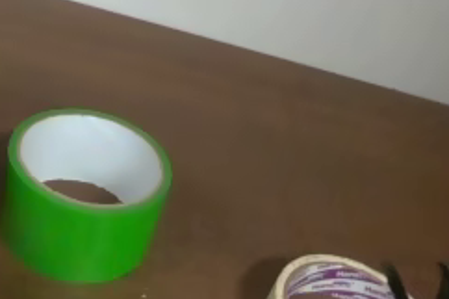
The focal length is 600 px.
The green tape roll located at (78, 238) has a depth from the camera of 295 mm.
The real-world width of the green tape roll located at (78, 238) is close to 78 mm.
